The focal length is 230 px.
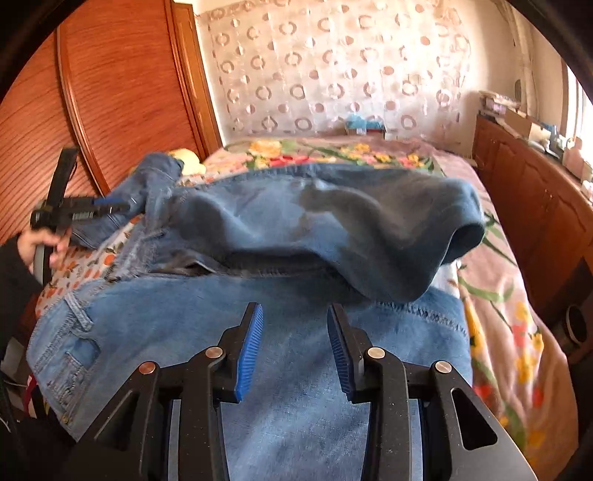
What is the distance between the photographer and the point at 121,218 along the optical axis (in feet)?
1.20

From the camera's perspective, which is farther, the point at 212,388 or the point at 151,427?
the point at 212,388

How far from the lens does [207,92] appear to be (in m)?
1.73

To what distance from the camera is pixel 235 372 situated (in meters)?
0.07

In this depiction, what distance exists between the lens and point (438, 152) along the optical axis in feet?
3.48

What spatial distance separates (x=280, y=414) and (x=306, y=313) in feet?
0.25

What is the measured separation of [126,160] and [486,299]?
1362 mm

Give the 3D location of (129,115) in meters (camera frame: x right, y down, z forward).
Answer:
(-0.753, -0.623, 0.708)

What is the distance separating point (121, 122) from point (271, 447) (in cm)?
117.1

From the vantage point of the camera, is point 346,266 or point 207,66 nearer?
point 346,266

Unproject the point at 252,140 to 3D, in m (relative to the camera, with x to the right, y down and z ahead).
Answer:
(-0.265, -0.696, 1.308)

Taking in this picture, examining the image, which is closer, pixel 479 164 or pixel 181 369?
pixel 181 369

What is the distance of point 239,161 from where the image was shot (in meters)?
1.13

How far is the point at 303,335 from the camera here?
0.509 feet

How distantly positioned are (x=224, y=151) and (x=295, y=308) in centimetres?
131.4

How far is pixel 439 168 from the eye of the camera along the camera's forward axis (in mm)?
914

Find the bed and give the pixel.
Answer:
(512, 333)

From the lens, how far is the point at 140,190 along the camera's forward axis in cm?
39.6
